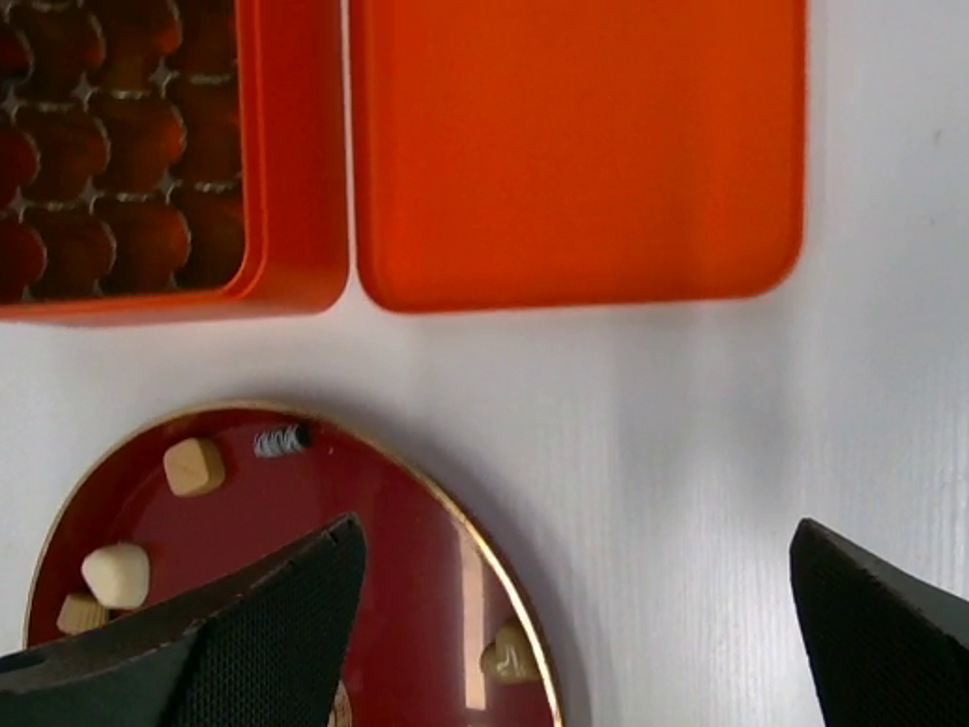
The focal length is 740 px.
Q1. Give the along-axis distance from the fingertip plane to the plate at pixel (397, 563). Use millimeters. Tell me briefly.
A1. 89 millimetres along the approach axis.

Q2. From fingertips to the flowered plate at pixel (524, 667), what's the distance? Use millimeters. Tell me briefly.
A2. I can't spot any flowered plate.

